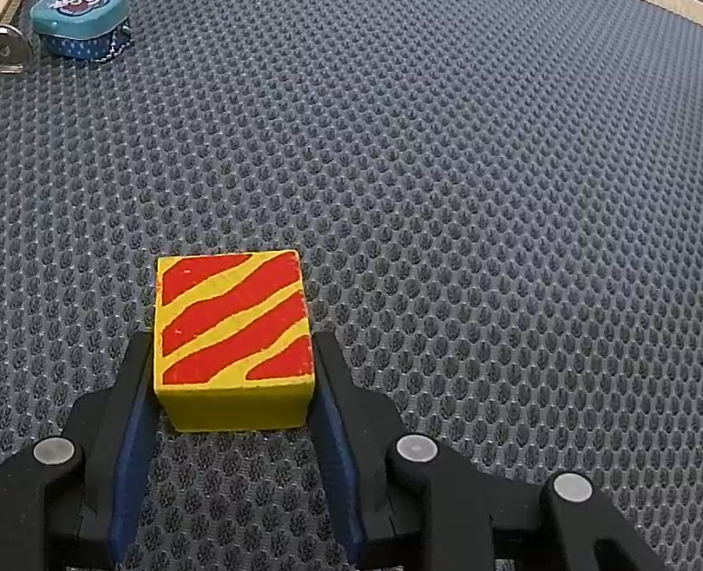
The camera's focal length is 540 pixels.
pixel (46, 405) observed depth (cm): 11.0
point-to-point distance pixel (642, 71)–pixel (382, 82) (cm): 13.9
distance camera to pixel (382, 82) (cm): 18.1
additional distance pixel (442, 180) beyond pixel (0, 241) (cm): 3.1
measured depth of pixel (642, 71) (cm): 21.6
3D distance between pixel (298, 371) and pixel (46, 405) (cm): 6.1
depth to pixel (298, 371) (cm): 10.5
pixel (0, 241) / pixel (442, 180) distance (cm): 13.2
